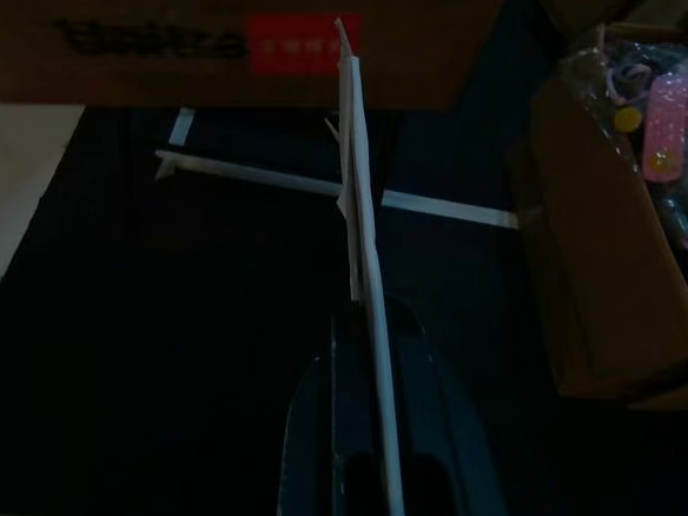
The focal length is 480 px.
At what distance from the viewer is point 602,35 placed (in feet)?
2.126

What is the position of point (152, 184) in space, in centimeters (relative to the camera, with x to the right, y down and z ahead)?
(-34.4, -13.2, 84.4)

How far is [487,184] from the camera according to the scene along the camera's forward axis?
36.22 inches

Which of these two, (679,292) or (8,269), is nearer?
(679,292)

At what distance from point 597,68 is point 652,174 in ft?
0.523

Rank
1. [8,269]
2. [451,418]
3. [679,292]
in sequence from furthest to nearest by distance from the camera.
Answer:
[8,269] > [679,292] > [451,418]

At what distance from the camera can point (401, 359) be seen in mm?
76

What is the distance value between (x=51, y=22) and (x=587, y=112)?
2.034 feet

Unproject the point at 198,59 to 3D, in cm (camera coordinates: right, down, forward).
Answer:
(-12.3, -16.8, 39.4)

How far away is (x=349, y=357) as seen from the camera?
7.6 centimetres

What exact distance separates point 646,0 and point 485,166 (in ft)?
1.381

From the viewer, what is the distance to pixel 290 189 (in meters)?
0.867

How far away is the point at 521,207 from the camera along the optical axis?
87.1cm

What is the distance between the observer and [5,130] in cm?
87.4

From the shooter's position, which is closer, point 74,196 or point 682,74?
point 682,74

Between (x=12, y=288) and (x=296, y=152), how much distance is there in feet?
1.729

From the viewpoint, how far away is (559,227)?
715mm

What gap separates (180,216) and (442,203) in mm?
474

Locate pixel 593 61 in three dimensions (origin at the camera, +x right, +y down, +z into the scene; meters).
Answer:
(0.326, -0.257, 0.621)

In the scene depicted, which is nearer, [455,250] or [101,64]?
[101,64]

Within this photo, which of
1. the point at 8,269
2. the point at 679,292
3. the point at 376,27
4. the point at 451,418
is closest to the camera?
the point at 451,418

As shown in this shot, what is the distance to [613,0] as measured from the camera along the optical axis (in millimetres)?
934

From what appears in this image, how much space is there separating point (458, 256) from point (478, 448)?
801 mm
